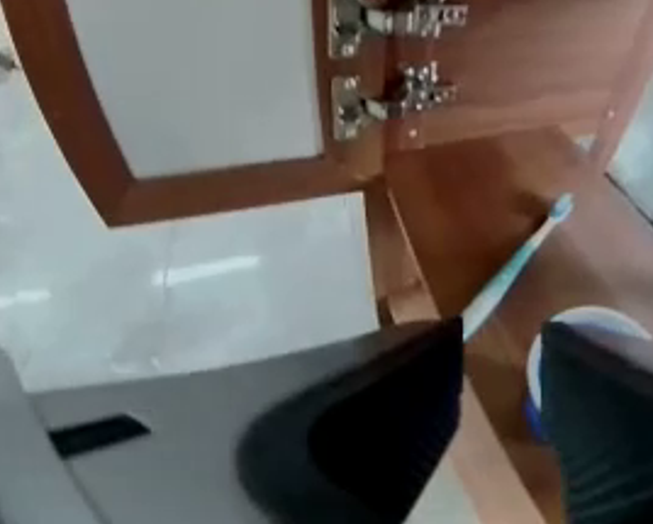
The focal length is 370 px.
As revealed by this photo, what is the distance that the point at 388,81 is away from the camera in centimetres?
27.6

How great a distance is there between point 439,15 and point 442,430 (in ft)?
0.856

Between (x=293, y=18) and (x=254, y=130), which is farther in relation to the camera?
(x=254, y=130)

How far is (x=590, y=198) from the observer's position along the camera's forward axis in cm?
29.1

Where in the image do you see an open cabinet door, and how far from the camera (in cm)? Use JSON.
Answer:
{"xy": [186, 42], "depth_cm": 24.3}

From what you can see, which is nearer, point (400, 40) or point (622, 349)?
point (622, 349)

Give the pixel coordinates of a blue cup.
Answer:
(571, 318)

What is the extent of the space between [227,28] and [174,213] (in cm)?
19.1

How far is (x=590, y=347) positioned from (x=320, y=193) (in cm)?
30.9

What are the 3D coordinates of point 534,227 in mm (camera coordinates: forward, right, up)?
(288, 176, 22)

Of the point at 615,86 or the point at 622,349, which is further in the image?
the point at 615,86

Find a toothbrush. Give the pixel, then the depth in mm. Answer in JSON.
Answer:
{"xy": [520, 262], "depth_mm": 268}

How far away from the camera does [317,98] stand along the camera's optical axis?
0.284 metres

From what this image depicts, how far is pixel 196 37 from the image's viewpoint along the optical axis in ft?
0.788

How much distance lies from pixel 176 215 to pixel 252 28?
200mm

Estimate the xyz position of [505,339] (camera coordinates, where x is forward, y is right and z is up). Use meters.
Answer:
(0.252, 0.121, -0.062)

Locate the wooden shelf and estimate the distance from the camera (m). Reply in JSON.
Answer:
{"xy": [451, 225], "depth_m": 0.308}

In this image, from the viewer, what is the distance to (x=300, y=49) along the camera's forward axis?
0.249m

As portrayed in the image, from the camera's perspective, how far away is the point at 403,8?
0.214 meters

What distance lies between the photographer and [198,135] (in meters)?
0.306

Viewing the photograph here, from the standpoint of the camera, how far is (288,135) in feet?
1.022
